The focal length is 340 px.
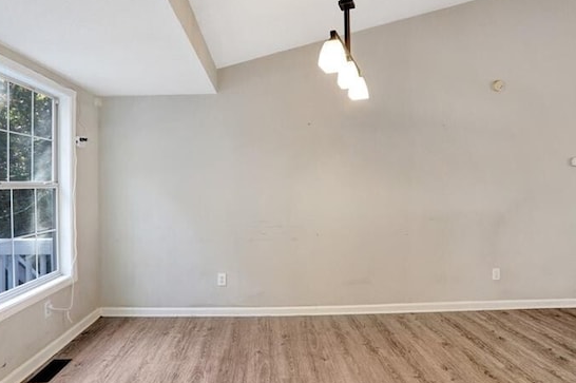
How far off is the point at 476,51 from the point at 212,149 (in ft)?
9.90

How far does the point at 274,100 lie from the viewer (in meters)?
3.55

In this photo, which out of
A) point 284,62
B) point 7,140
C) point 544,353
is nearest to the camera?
point 7,140

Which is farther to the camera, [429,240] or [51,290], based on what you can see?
[429,240]

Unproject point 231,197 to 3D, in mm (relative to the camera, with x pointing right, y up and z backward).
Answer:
(-599, -65, -3551)

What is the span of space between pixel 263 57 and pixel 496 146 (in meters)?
2.67

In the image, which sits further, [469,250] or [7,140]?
[469,250]

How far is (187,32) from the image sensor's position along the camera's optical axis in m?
2.09

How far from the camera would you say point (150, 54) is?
2.35 metres

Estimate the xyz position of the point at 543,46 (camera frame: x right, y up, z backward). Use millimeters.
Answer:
(2763, 1569, -3776)

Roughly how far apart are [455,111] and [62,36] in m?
3.60

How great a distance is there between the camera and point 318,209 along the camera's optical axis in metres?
3.61

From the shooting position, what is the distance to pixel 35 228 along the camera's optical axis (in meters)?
2.64

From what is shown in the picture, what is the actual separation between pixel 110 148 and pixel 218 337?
2185 millimetres

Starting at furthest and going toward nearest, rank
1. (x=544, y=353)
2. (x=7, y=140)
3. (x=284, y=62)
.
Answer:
(x=284, y=62), (x=544, y=353), (x=7, y=140)

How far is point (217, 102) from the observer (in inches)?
138

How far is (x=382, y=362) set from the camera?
8.70 feet

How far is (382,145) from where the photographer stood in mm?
3647

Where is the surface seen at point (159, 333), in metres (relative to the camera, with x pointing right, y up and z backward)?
(-1.18, -1.30, -3.09)

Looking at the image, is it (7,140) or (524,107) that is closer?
(7,140)

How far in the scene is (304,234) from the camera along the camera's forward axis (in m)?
3.60

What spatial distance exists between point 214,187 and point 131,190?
87cm

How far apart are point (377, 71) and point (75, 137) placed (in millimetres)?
3056
